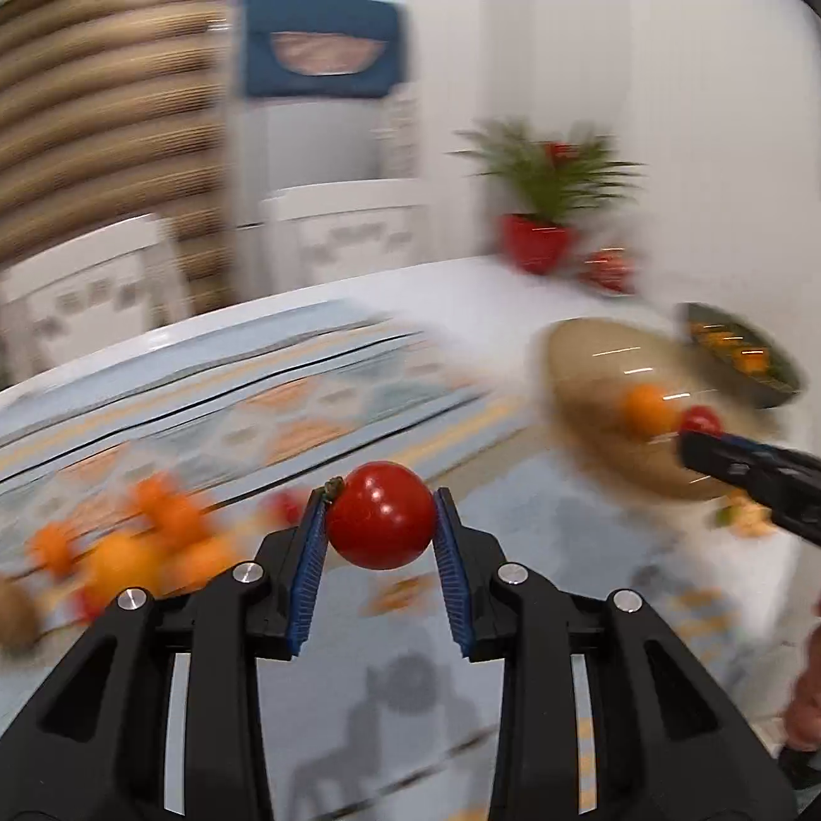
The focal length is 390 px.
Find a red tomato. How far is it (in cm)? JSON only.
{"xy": [383, 517], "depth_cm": 10.2}
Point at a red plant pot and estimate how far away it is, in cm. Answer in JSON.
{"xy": [533, 246], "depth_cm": 68.4}
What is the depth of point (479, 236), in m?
0.801
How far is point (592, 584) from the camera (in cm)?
21.7
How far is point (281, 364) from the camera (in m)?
0.417
